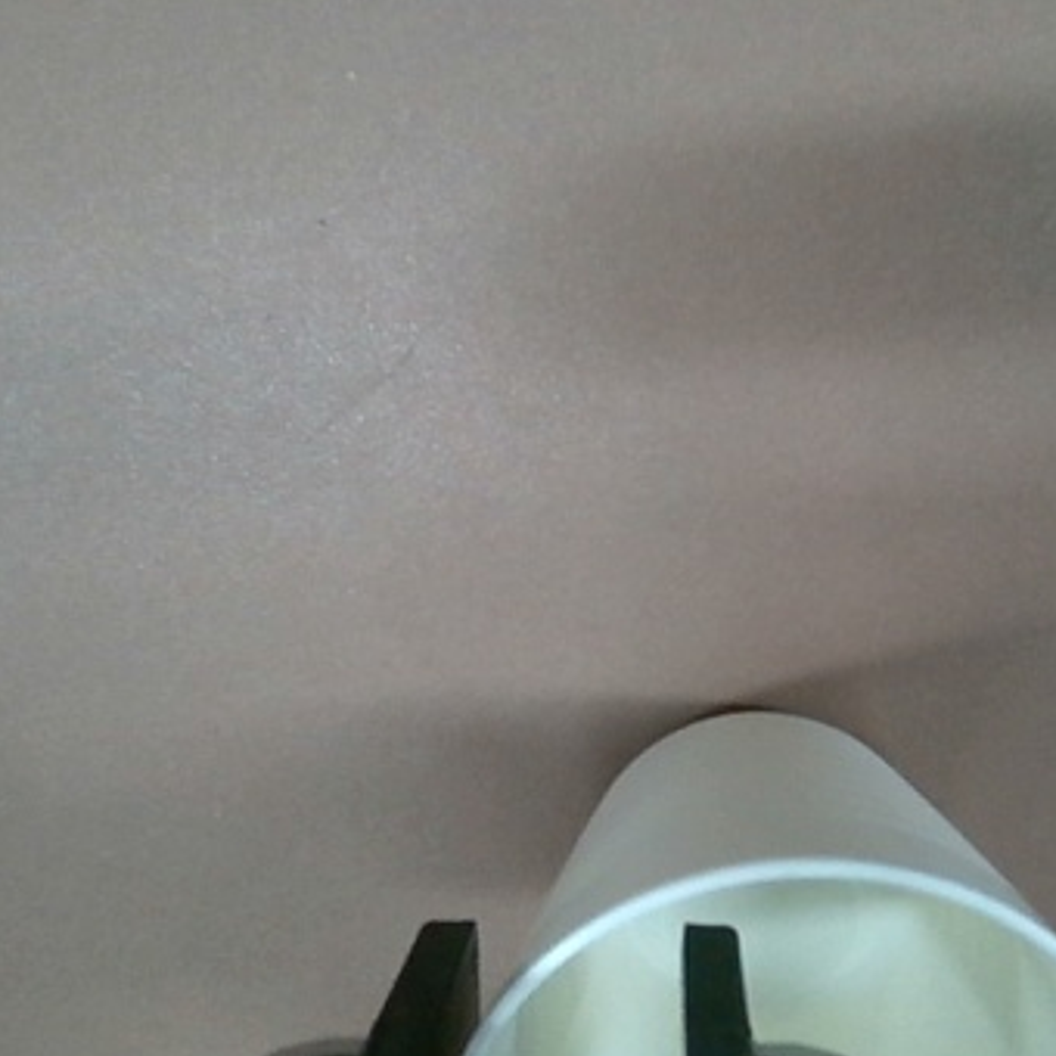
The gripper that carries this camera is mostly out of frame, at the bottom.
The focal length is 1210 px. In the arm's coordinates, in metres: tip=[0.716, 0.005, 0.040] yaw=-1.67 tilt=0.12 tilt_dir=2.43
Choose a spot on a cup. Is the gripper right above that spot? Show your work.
Cup: pixel (892, 948)
Spot straight below the gripper: (582, 1001)
Gap right in the image ≈ 0.048 m
Gap up in the image ≈ -0.003 m
Image right, in the arm's axes = (cos(yaw), sin(yaw)) = (cos(-1.67), sin(-1.67)) = (-0.099, -0.995)
Image up, in the arm's axes = (-sin(yaw), cos(yaw)) = (0.995, -0.099)
Move = gap right × image right + gap up × image up = 0.048 × (-0.099, -0.995) + (-0.003) × (0.995, -0.099) = (-0.008, -0.047) m
Goal = tip + move = (0.716, 0.005) + (-0.008, -0.047) = (0.708, -0.042) m
Length of the move = √((-0.008)² + (-0.047)²) = 0.048 m
Lined up (within 0.02 m)? 0.048 ≥ 0.02, so no
